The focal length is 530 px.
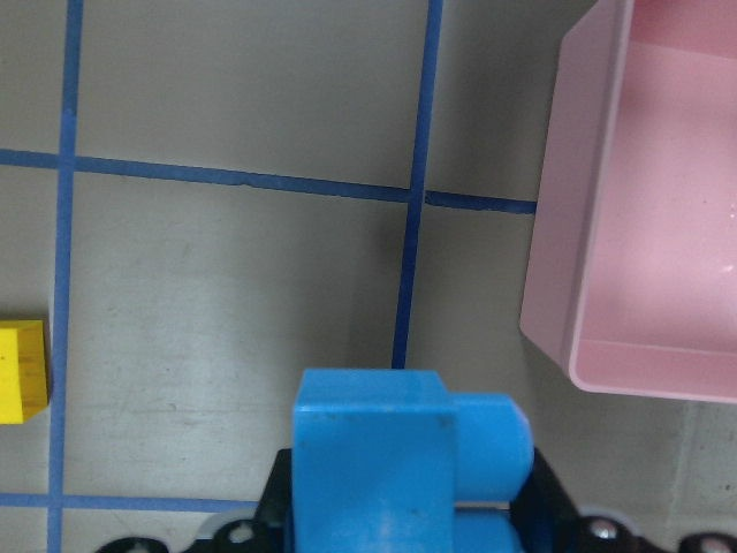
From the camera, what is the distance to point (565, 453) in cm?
42.3

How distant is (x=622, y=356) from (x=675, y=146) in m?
0.164

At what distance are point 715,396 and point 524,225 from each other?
0.166 metres

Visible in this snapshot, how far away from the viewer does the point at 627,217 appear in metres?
0.404

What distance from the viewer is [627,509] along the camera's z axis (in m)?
0.434

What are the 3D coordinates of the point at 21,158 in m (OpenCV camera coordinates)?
(-0.236, -0.081, 0.359)

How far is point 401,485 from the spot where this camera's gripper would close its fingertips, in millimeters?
45

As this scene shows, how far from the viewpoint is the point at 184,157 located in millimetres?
370

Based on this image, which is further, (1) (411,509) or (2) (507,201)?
(2) (507,201)

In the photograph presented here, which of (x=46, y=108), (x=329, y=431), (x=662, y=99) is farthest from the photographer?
(x=662, y=99)

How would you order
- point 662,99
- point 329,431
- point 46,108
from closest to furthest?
point 329,431 < point 46,108 < point 662,99

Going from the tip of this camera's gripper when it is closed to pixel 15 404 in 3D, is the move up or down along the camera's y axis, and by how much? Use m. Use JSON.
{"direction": "down", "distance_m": 0.025}

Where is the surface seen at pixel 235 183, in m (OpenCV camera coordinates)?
(-0.096, -0.067, 0.375)

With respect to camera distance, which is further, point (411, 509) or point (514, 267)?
point (514, 267)

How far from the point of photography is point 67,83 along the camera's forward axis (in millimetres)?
357

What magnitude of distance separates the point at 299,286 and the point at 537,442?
22.3 centimetres

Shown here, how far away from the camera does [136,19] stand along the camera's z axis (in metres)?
0.357

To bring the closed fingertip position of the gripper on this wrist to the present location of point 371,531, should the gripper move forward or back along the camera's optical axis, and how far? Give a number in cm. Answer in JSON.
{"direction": "back", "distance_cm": 4.1}

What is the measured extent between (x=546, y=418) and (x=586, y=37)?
27.5 cm

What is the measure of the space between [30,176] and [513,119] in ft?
1.112

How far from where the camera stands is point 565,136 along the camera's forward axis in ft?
1.171

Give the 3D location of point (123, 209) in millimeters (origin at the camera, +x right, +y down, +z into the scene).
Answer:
(-171, -48, 370)

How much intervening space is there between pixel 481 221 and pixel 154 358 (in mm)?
258

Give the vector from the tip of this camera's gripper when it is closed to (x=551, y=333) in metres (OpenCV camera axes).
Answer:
(0.104, -0.022, 0.187)

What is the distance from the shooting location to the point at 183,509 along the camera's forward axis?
0.398 meters

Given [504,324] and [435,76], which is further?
[504,324]

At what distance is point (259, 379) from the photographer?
393mm
